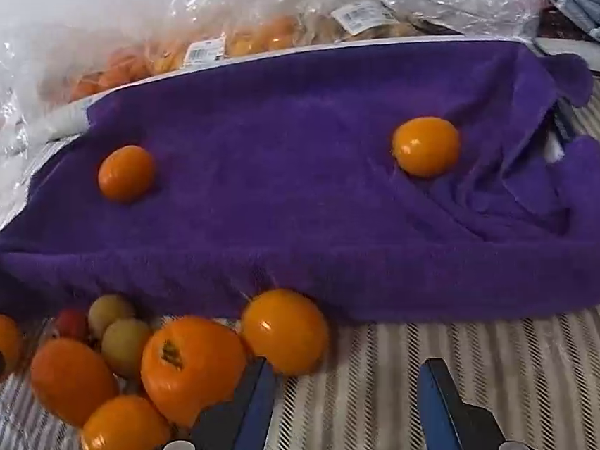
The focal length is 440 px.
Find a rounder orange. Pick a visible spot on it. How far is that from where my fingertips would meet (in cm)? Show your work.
Where the fingertips would meet: pixel (344, 377), depth ≈ 12.9 cm
Rounder orange: pixel (282, 325), depth ≈ 15.4 cm
Forward = object depth − fingertip depth = 15.4 − 12.9 = 2.5 cm
Right of the fingertips ≈ -2.2 cm
Down from the fingertips ≈ -1.2 cm
Distance = √(forward² + right² + down²) = √(2.5² + (-2.2)² + (-1.2)²) = 3.5 cm
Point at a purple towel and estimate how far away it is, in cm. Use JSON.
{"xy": [282, 184], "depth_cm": 24.3}
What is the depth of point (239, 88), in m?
0.314
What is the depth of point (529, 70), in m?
0.242
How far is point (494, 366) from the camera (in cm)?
15.4
